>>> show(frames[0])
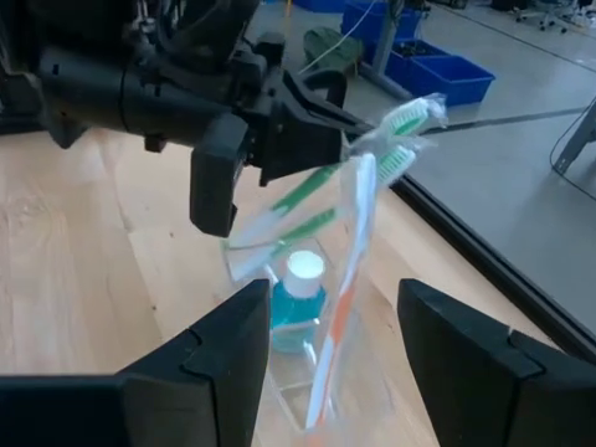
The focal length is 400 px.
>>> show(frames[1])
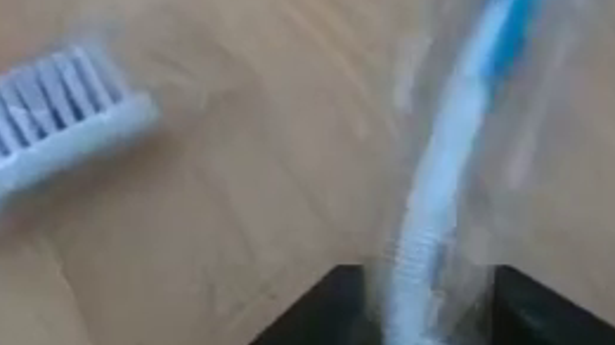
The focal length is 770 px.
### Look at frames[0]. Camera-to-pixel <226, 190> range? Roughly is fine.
It's roughly 19 cm from the lens.

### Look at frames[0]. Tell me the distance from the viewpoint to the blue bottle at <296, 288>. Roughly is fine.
That's 25 cm.

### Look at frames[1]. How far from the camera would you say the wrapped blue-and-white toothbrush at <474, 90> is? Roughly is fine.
Estimated at 11 cm.

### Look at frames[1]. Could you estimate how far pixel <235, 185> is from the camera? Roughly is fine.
I'd say 12 cm.

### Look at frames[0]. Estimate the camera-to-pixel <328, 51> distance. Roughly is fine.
It's about 280 cm away.

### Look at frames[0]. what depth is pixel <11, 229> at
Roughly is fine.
Close to 35 cm.

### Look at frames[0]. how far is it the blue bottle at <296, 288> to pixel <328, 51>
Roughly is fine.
About 285 cm.

